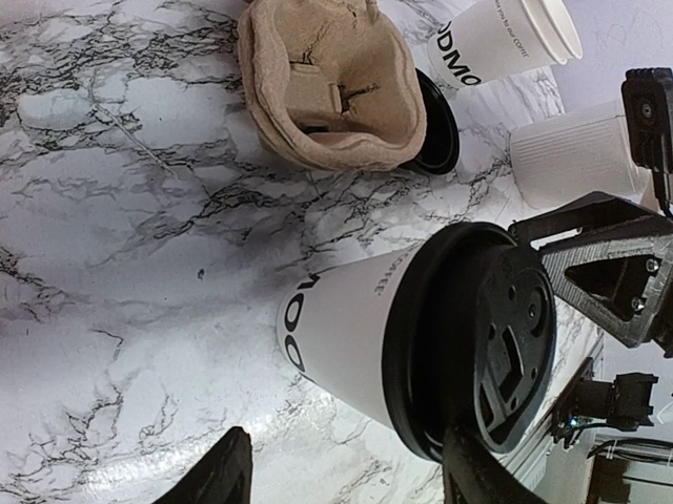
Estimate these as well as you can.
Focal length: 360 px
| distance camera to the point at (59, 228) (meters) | 0.126 |
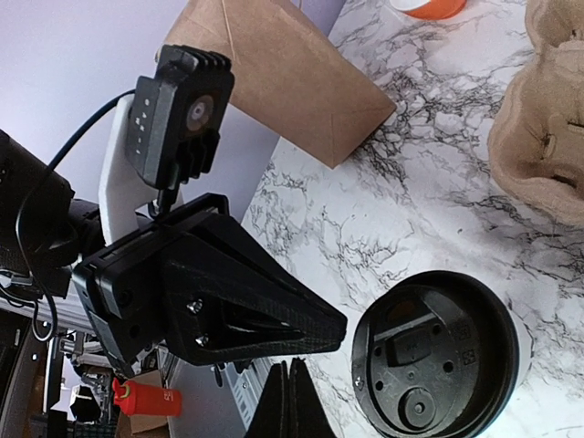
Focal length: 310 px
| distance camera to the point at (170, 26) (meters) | 0.513 |
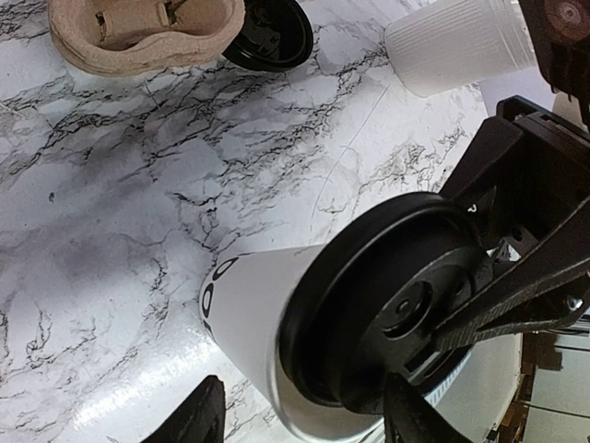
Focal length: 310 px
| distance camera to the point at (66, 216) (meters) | 0.138 |
